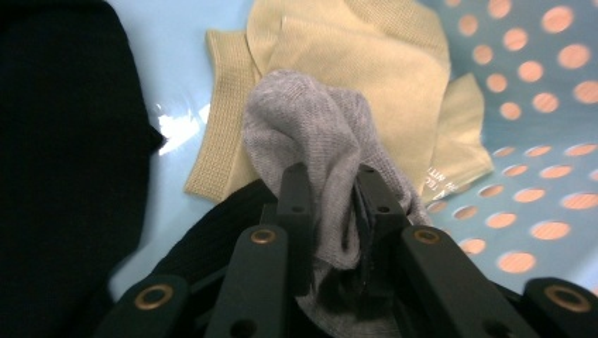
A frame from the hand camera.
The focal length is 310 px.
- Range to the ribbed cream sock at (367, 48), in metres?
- About 0.126 m.
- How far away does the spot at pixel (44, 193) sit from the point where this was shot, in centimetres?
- About 10.2 cm.
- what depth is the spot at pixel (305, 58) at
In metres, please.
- About 0.120 m.
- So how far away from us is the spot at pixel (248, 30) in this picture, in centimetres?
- About 12.7 cm.
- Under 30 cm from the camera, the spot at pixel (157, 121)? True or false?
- True.
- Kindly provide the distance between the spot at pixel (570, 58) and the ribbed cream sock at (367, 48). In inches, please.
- About 2.9 in.
